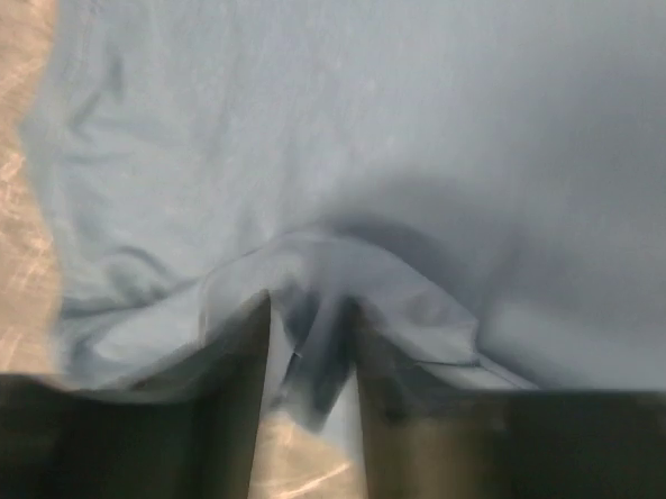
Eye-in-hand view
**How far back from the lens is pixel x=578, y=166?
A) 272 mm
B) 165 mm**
B

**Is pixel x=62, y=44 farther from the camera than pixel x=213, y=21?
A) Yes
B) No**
A

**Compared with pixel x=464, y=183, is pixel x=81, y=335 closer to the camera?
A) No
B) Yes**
A

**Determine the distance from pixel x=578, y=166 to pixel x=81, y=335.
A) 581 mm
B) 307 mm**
B

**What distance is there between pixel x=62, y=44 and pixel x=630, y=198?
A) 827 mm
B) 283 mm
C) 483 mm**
B

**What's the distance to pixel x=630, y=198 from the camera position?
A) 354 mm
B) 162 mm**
B

